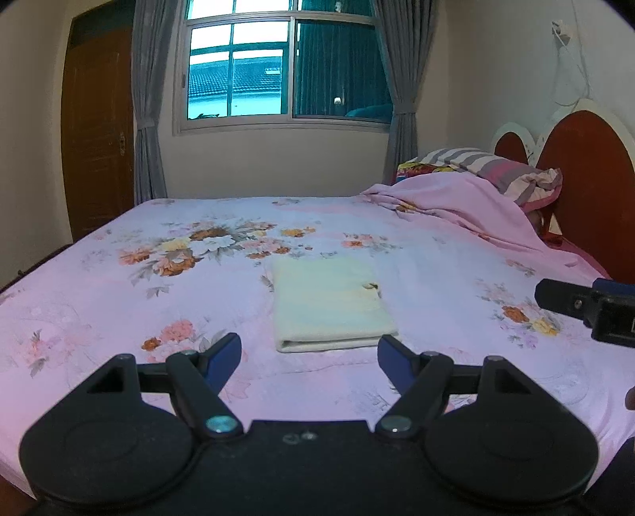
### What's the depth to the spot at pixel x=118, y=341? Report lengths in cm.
37.6 cm

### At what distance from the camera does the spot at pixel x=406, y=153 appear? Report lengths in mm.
1845 mm

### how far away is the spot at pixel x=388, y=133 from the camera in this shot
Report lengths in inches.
74.8 in

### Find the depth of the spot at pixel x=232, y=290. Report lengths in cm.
53.7 cm

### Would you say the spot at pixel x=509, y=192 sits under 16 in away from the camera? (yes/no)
No

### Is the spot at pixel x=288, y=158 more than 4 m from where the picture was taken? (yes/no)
No

